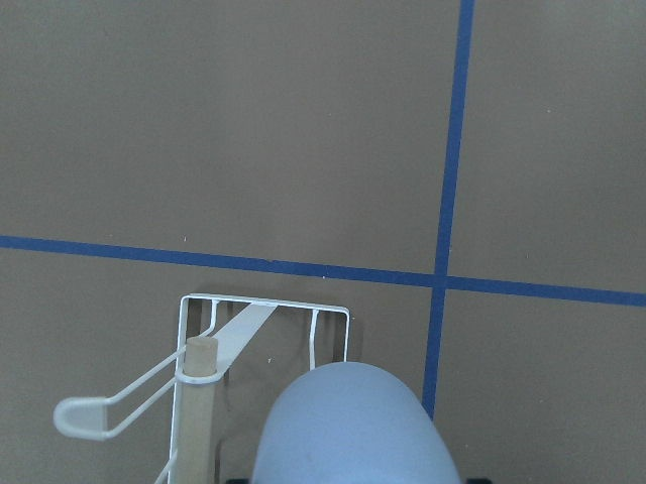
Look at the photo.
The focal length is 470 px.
<question>Find a wooden rod and give the pixel. Format: JSON</question>
<answer>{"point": [198, 387]}</answer>
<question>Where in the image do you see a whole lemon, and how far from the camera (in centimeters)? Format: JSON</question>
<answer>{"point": null, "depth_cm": null}</answer>
<question>Which is the closer of the two, the surface at (398, 456) or the surface at (71, 34)? Format: JSON</question>
<answer>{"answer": "surface at (398, 456)"}</answer>
